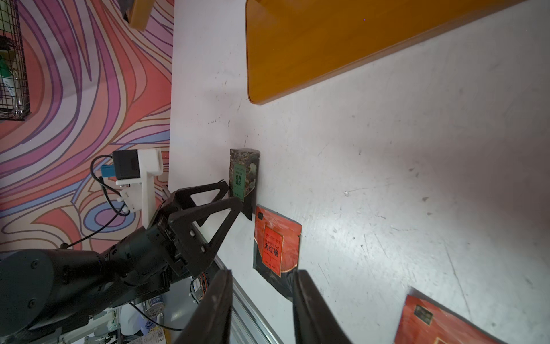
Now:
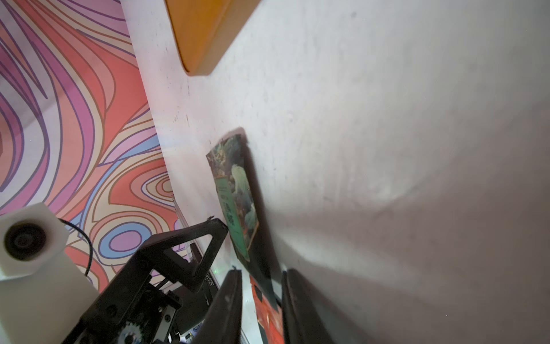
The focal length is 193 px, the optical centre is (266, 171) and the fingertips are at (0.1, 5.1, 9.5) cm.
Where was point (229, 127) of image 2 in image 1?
[262, 141]
